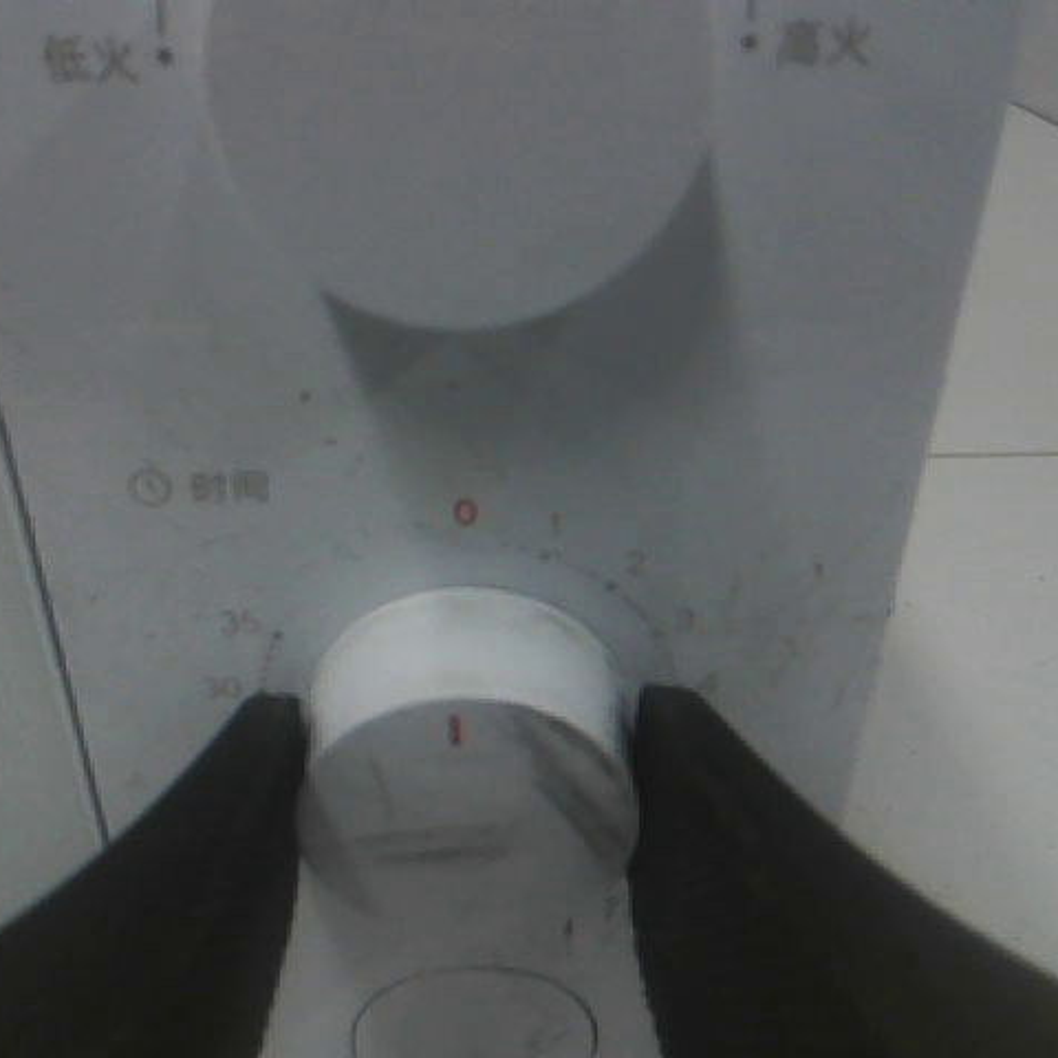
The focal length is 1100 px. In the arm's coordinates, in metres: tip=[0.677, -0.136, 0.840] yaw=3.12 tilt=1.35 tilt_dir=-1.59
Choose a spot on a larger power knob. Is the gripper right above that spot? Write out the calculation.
Larger power knob: at (461, 133)
Going straight down, the gripper lands at: (462, 772)
Offset right in the picture: about -0.002 m
Offset up in the picture: about -0.004 m
Picture right, in the arm's axes = (cos(yaw), sin(yaw)) = (cos(3.12), sin(3.12)) = (-1.000, 0.022)
Picture up, in the arm's axes = (-sin(yaw), cos(yaw)) = (-0.022, -1.000)
Move = offset right * picture right + offset up * picture up = -0.002 * (-1.000, 0.022) + (-0.004) * (-0.022, -1.000) = (0.002, 0.004) m
Goal = tip + move = (0.677, -0.136) + (0.002, 0.004) = (0.679, -0.132) m
Length of the move = sqrt(0.002^2 + 0.004^2) = 0.004 m
Lined up (within 0.02 m)? 0.004 < 0.02, so yes
